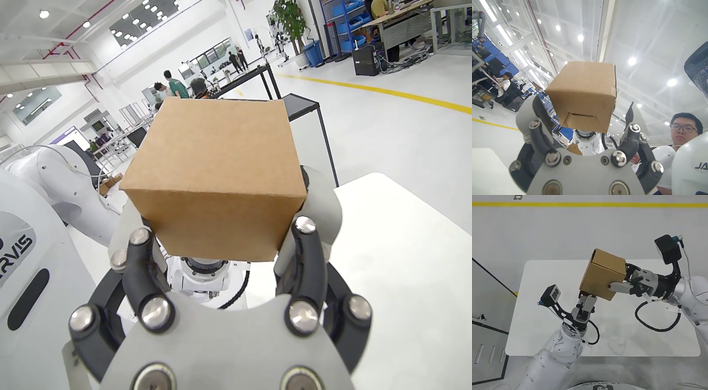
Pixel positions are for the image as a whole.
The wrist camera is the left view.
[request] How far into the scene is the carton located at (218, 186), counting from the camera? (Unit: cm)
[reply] 8.1 cm
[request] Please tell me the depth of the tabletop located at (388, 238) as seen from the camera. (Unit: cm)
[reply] 53.2 cm
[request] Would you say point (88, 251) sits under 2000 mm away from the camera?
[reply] no
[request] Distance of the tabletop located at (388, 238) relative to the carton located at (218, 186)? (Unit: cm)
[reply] 63.7 cm
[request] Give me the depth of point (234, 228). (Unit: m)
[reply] 0.100 m
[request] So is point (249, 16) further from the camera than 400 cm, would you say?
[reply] yes
